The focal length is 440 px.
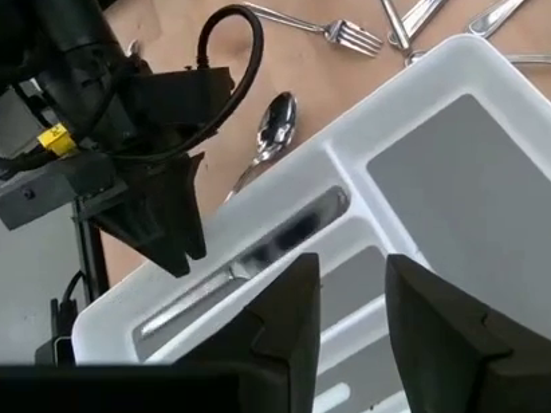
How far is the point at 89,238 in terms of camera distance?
467 mm

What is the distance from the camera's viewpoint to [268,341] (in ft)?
0.208

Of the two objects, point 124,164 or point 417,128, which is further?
point 417,128

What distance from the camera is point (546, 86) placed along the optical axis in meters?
0.292

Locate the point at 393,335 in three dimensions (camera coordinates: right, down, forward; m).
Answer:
(0.027, 0.029, 0.097)

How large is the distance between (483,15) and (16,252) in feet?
6.371

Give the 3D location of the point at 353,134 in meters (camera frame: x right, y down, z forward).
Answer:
(0.058, -0.053, 0.315)

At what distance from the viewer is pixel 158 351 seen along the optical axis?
0.367 m

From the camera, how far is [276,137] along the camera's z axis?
0.373 metres

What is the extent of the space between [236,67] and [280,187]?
17.0cm

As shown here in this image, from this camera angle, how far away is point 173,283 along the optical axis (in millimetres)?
377

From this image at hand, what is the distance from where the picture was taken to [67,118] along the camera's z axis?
278 millimetres

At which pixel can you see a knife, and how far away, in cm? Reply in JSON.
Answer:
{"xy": [248, 266], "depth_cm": 36.2}

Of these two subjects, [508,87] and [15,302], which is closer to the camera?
[508,87]

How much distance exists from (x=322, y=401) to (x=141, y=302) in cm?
17.6

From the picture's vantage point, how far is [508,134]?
0.945 ft

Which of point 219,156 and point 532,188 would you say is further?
point 219,156

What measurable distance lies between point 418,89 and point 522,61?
0.268ft
